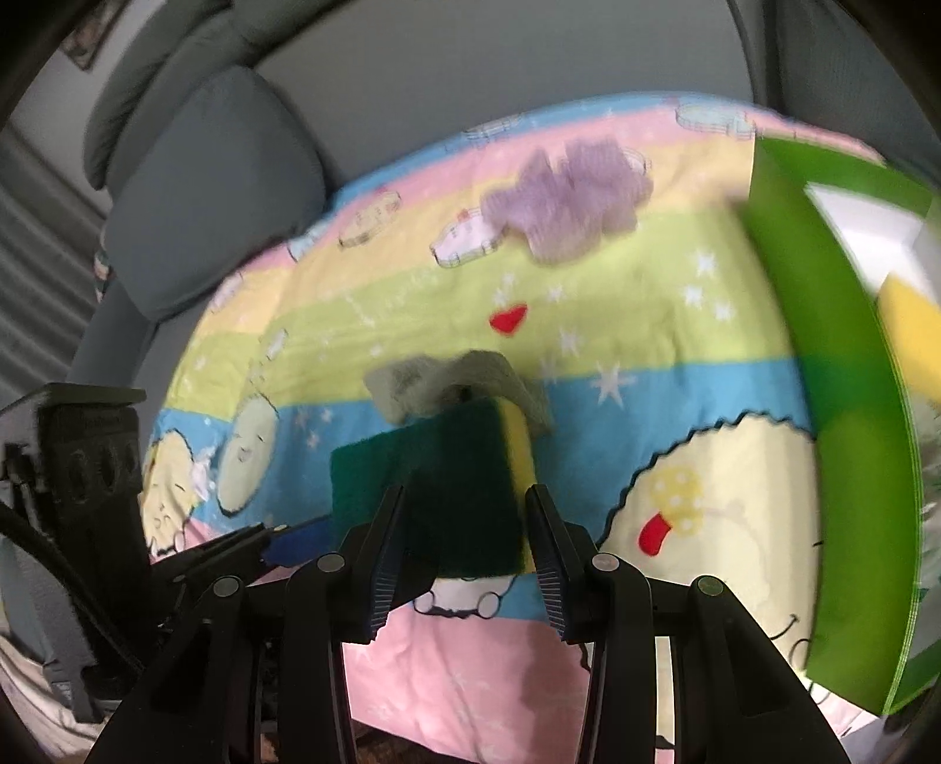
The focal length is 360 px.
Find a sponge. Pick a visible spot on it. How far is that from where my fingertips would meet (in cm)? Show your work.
Where the fingertips would meet: pixel (470, 502), depth ≈ 12.9 cm
Sponge: pixel (462, 465), depth ≈ 12.3 cm
Ahead = object depth - fingertip depth = 12.3 - 12.9 = -0.6 cm
Right of the fingertips ≈ -0.3 cm
Down from the fingertips ≈ -1.5 cm
Straight-line distance = √(ahead² + right² + down²) = √((-0.6)² + (-0.3)² + (-1.5)²) = 1.6 cm
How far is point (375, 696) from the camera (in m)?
0.155
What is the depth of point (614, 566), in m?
0.075
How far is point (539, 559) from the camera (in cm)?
9.6
